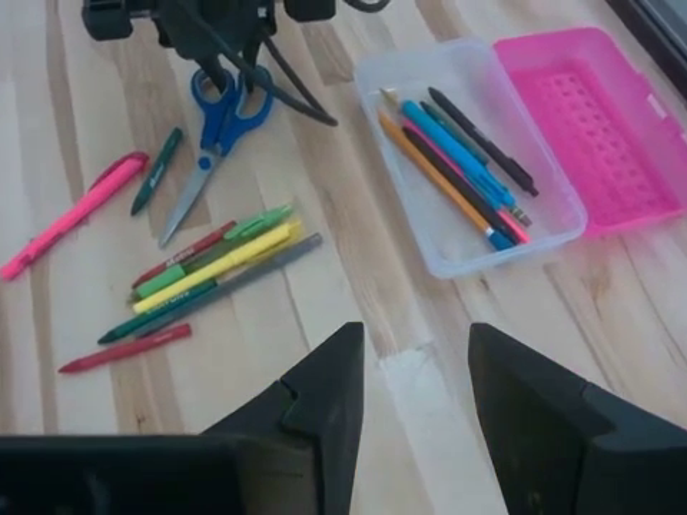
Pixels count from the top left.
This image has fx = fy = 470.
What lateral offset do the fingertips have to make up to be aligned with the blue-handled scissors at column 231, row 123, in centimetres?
13.5cm to the left
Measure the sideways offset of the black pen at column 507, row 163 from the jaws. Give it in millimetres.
105mm to the right
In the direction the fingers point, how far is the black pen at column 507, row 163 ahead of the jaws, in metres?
~0.309m
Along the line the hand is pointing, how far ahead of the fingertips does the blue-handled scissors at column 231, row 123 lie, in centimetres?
~32.3cm
